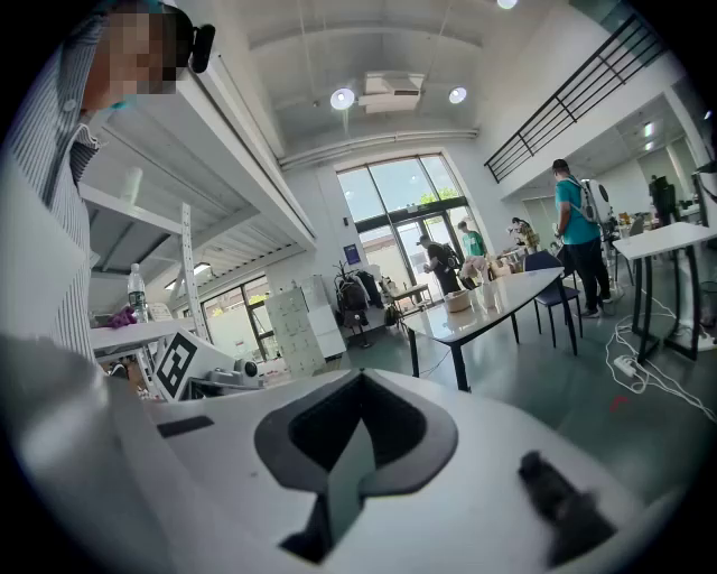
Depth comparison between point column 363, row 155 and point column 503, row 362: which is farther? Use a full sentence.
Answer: Looking at point column 363, row 155 and point column 503, row 362, the one further back is point column 363, row 155.
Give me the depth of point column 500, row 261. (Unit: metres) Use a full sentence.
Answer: In camera coordinates, point column 500, row 261 has a depth of 3.83m.
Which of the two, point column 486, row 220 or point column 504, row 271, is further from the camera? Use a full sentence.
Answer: From the camera's viewpoint, the farther of point column 486, row 220 and point column 504, row 271 is point column 486, row 220.
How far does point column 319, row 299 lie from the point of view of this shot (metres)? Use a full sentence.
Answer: As far as I can tell, point column 319, row 299 is 3.58m from the camera.
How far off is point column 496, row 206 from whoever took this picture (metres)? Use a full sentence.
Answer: Point column 496, row 206 lies at roughly 4.32m from the camera.
